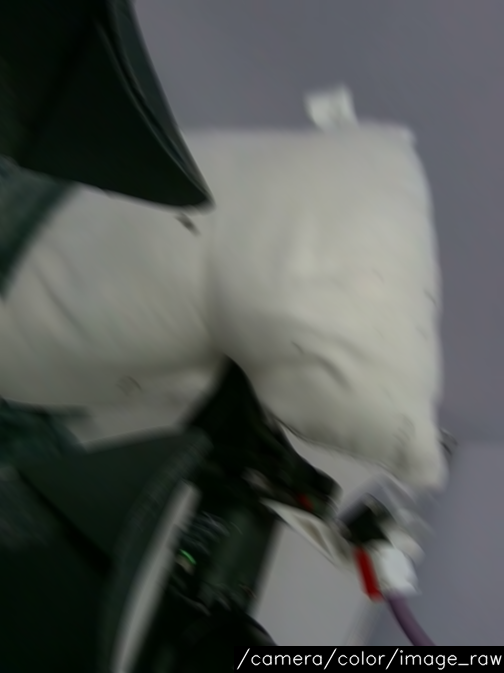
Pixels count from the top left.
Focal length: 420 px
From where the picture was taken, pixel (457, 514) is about 80.4 cm away.
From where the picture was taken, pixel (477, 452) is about 87.9 cm away.
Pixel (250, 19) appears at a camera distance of 53.2 cm.
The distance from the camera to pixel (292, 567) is 67.9 cm.
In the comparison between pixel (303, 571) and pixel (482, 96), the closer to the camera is pixel (482, 96).
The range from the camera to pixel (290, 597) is 66.6 cm.
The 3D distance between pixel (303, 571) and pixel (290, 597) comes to 4.5 cm.
